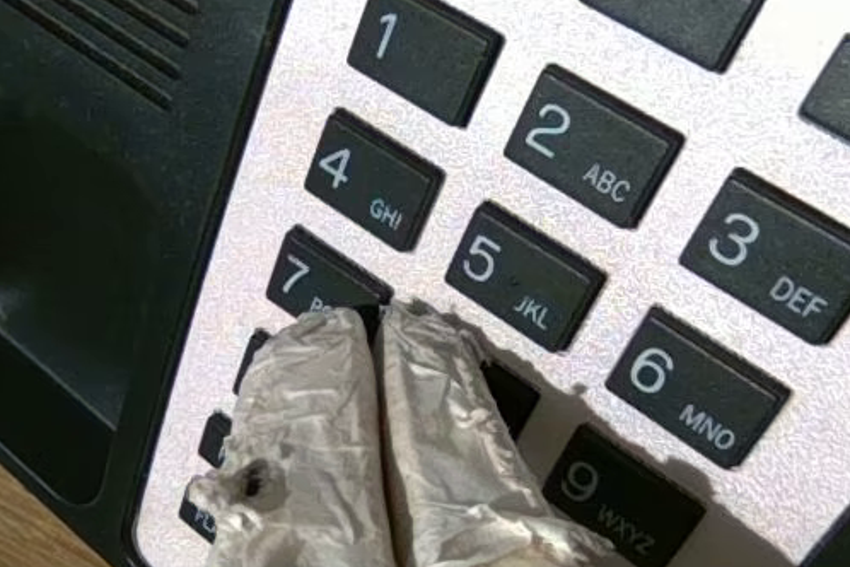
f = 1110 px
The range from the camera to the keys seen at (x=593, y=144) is 4 in.
